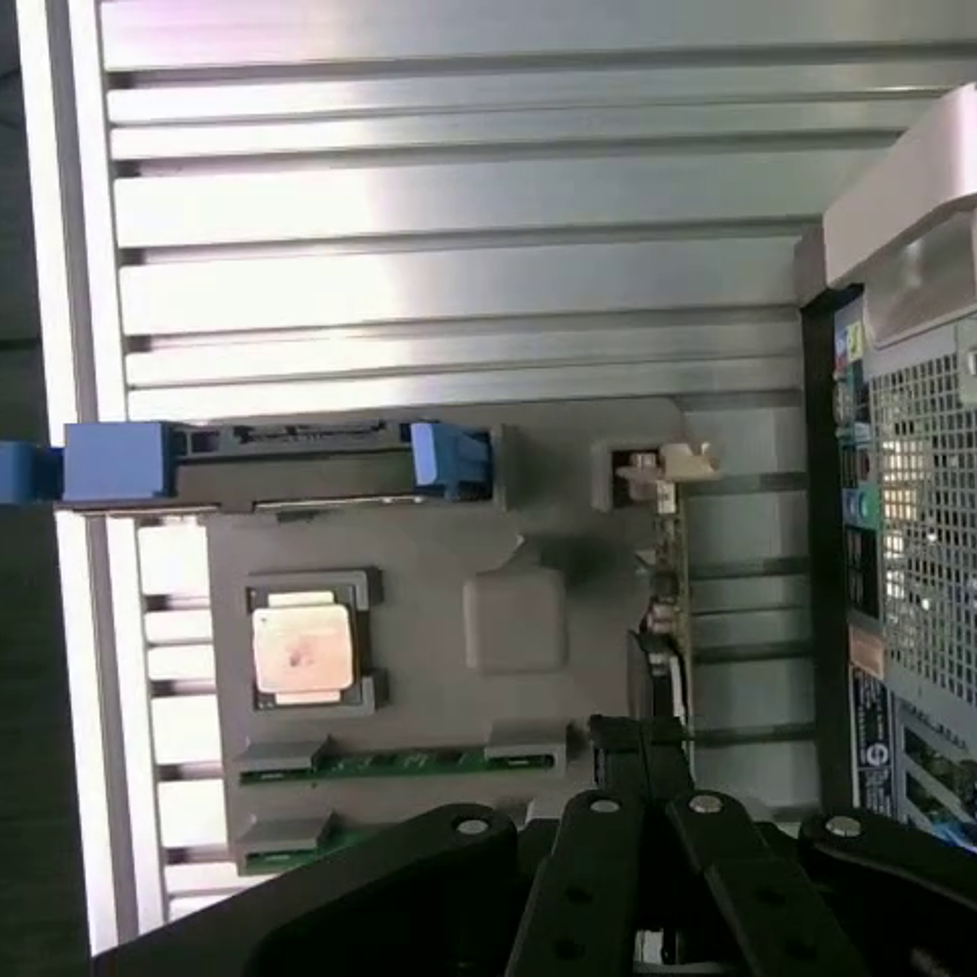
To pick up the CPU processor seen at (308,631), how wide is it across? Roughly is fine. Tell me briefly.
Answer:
Probably around 49 millimetres.
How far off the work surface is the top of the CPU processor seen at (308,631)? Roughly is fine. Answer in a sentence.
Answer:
Its top is 23 millimetres up.
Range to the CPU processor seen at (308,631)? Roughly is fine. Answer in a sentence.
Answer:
The camera is 350 millimetres from the CPU processor seen at (308,631).
